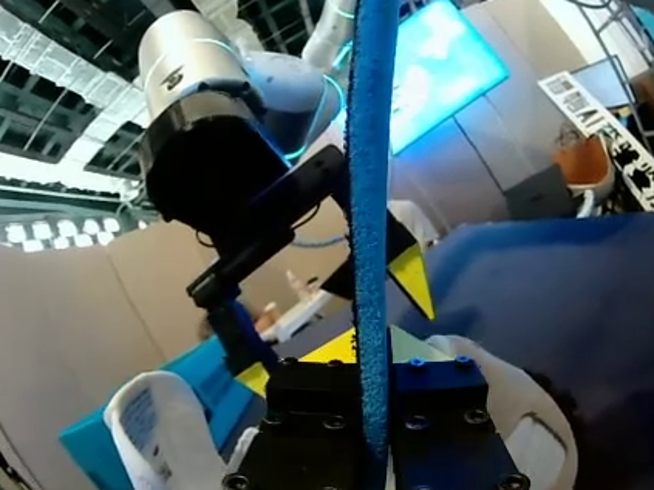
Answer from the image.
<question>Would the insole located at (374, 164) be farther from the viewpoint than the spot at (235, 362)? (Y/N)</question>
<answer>N</answer>
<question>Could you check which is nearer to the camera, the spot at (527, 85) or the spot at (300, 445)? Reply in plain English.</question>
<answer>Depth-wise, of the spot at (527, 85) and the spot at (300, 445), the nearer is the spot at (300, 445).</answer>
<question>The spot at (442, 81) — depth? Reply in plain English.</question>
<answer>The image puts the spot at (442, 81) at a depth of 1.60 m.</answer>
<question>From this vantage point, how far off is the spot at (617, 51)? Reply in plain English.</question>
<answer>The spot at (617, 51) is at a depth of 1.20 m.</answer>
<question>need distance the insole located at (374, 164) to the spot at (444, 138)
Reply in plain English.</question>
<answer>The insole located at (374, 164) and the spot at (444, 138) sit about 2.09 m from each other.</answer>
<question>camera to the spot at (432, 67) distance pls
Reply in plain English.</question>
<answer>The spot at (432, 67) lies at roughly 1.60 m from the camera.</answer>
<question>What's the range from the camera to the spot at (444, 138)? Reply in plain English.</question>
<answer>The camera is separated from the spot at (444, 138) by 1.90 m.</answer>
